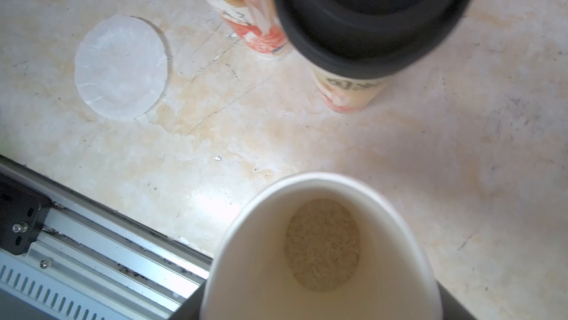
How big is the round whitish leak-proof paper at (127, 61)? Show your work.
Physical size ≈ 12.3 cm
Endpoints: (84, 101), (157, 35)
Size in the image = sqrt((157 - 84)^2 + (101 - 35)^2) = 98 px
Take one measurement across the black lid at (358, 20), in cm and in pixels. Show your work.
Physical size ≈ 7.2 cm
Endpoints: (280, 20), (458, 20)
Size in the image = 458 - 280 = 178 px
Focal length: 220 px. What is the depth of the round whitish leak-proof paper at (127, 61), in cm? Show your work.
Depth = focal length * physical size / size in the image = 220 * 12.3 / 98 = 27.6 cm
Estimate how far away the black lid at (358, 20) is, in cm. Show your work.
Depth = focal length * physical size / size in the image = 220 * 7.2 / 178 = 8.9 cm
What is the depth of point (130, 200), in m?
0.28
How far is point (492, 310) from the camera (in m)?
0.26
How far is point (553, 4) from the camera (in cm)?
26.0
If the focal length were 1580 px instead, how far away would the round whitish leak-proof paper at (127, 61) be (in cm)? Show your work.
Depth = focal length * physical size / size in the image = 1580 * 12.3 / 98 = 198.3 cm
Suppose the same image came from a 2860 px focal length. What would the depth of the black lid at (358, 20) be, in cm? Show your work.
Depth = focal length * physical size / size in the image = 2860 * 7.2 / 178 = 115.7 cm
